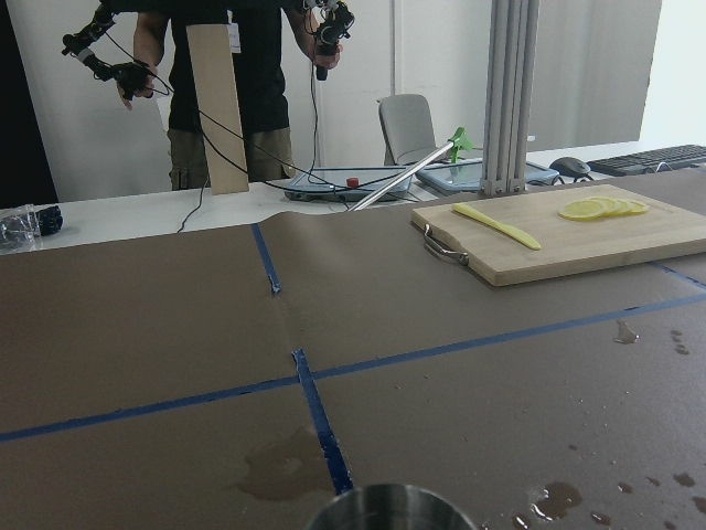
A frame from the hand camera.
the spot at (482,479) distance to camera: 29 cm
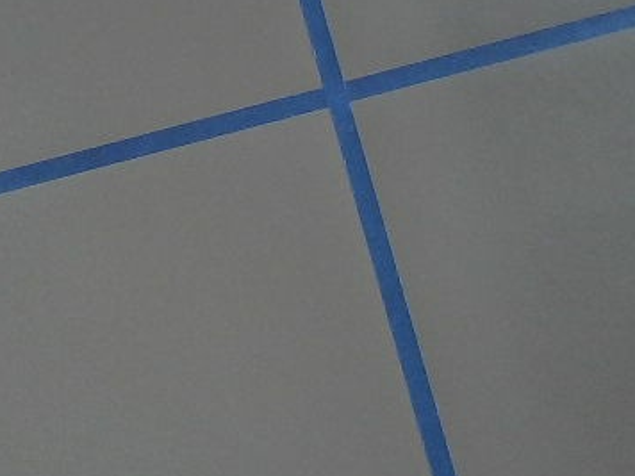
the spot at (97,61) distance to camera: 39 cm
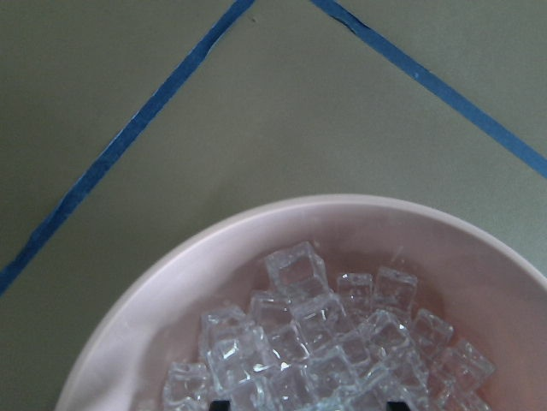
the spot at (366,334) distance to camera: 19 cm
